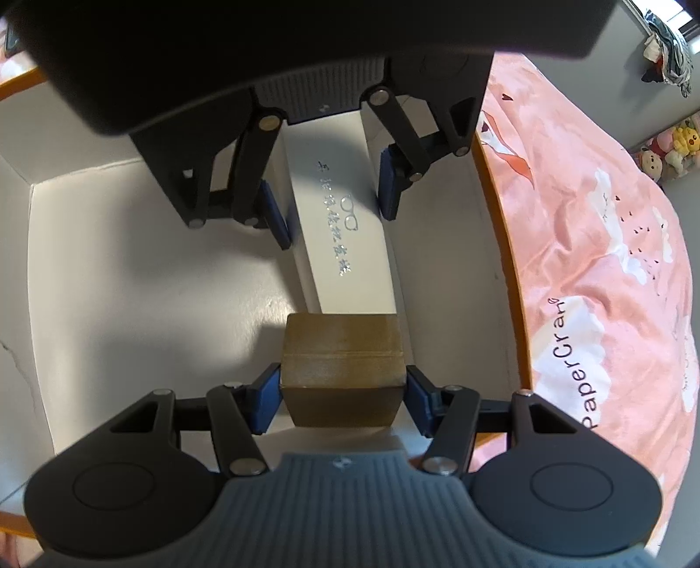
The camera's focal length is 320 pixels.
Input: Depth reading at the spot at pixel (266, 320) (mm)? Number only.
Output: 202
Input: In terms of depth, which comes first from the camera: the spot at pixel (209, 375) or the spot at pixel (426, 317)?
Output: spot at pixel (209, 375)
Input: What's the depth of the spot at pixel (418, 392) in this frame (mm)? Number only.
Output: 108
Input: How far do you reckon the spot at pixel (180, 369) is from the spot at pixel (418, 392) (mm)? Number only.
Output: 147
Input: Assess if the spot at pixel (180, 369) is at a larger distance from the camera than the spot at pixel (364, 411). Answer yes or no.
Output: Yes
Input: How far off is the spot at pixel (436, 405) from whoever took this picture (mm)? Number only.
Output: 97
